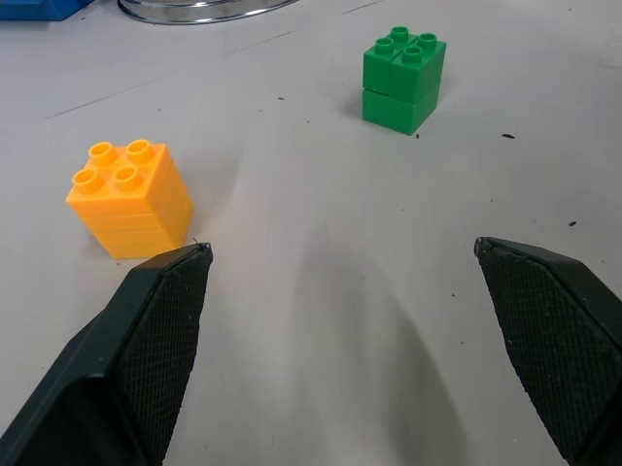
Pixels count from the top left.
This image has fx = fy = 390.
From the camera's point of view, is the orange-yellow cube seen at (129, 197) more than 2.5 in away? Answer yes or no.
yes
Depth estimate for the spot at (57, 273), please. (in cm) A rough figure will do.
16 cm
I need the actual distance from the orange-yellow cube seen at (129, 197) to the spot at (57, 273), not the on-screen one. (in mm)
57 mm
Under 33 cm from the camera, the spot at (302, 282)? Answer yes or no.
yes
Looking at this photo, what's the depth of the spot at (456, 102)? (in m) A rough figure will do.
0.22 m
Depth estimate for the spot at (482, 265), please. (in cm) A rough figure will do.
10 cm
